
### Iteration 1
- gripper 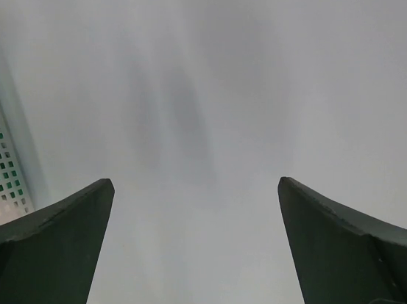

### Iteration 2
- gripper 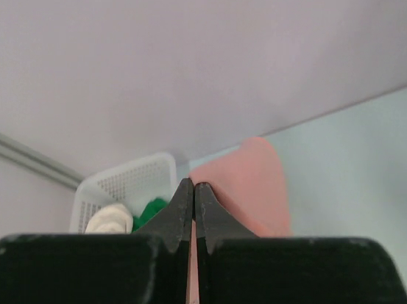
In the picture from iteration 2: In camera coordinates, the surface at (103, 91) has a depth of 18 inches.
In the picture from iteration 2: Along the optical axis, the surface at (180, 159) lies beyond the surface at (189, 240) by 24 inches.
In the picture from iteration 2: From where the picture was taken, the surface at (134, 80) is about 18 inches away.
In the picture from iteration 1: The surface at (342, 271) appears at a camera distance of 3 inches.
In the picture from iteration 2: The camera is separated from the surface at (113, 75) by 17 inches.
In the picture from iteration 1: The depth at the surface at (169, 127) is 11 inches.
